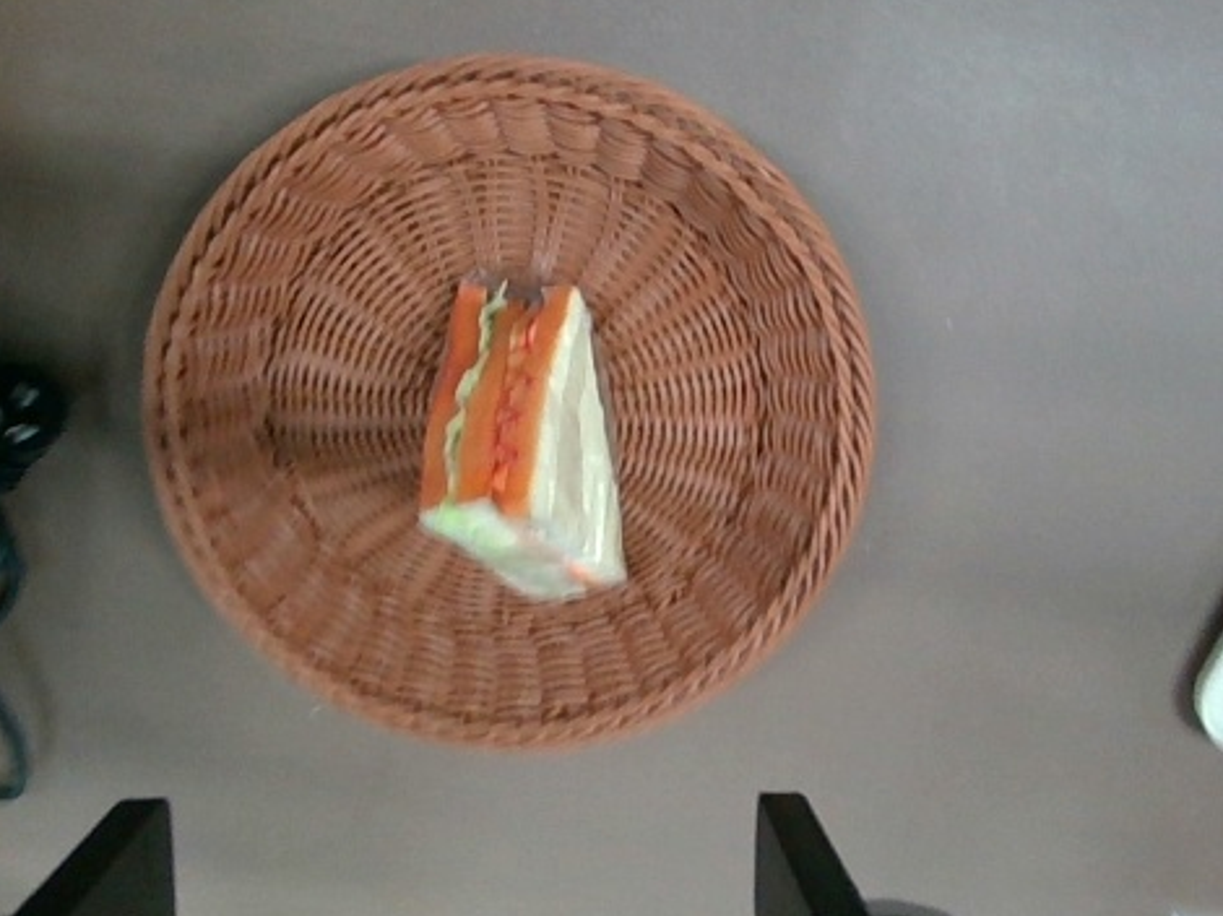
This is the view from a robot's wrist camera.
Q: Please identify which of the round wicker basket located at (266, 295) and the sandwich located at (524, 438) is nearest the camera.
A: the sandwich
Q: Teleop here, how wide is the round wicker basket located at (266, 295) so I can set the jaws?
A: 0.288 meters
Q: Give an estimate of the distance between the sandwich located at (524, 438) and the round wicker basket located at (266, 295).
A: 0.144 meters
